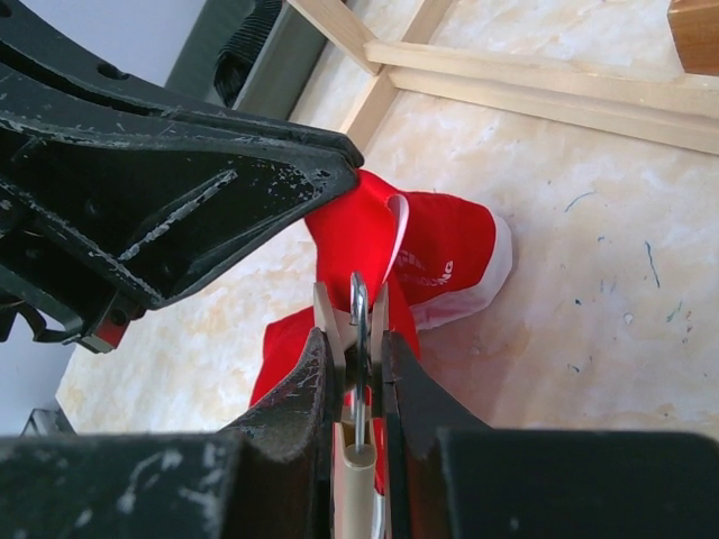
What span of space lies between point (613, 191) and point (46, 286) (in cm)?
25.4

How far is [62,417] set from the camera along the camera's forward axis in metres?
0.689

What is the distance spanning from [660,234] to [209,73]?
2.035 ft

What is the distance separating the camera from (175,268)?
0.171 metres

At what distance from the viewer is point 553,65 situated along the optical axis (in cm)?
24.6

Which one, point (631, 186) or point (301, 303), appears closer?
point (631, 186)

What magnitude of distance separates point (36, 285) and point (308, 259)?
0.269m

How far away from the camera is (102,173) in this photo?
0.487ft

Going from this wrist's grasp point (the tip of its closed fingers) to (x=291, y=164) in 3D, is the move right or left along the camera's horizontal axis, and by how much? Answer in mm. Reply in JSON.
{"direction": "left", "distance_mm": 23}

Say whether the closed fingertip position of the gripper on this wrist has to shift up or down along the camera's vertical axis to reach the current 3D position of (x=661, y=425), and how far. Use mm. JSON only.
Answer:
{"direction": "down", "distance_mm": 45}

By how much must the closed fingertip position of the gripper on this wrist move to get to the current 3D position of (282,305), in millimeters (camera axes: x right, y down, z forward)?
(-68, 10, 268)

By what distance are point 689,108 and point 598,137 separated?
69 millimetres

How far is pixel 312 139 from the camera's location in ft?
0.492

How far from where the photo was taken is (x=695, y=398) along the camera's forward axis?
195mm

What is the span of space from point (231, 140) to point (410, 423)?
100 millimetres

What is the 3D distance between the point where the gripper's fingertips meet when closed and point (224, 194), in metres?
0.064

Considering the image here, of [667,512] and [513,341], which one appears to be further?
[513,341]

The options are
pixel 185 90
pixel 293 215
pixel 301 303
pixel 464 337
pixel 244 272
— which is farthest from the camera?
pixel 185 90

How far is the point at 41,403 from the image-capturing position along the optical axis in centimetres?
76.9

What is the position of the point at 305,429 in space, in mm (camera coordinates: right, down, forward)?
(-8, 25, 75)

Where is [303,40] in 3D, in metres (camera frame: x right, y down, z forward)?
(-0.056, -0.230, 0.491)

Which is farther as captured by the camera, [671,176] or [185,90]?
[185,90]

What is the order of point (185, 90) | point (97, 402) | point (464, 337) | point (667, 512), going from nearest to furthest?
point (667, 512) < point (464, 337) < point (97, 402) < point (185, 90)

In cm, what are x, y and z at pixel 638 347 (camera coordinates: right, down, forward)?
(12.9, 3.6, 21.7)

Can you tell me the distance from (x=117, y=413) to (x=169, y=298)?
48.0cm

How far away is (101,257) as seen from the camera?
15.5 cm

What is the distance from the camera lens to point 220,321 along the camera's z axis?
0.477 m
